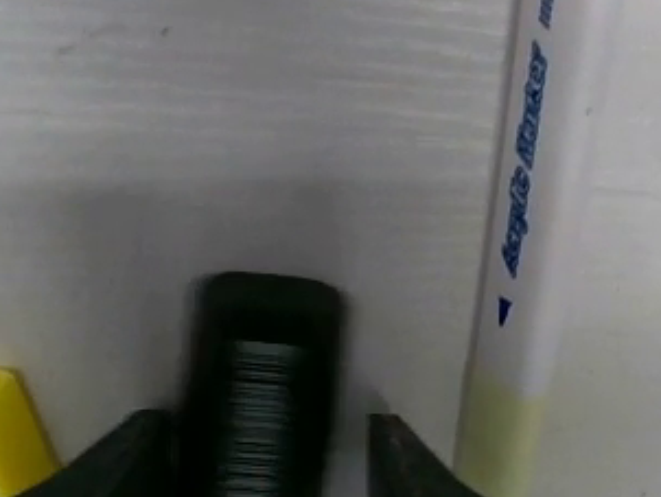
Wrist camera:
### Using depth, how far is the spot at (167, 266) from the spot at (554, 22)?
65 mm.

### From where this photo was taken, how far away is the spot at (189, 31)?
118 mm.

### Estimate how far from the lens the spot at (206, 217) is.
130 mm.

### Need depth of the spot at (443, 202) from the camera.
131 mm.

### Estimate how far from the lens the spot at (167, 266) is.
133 mm.

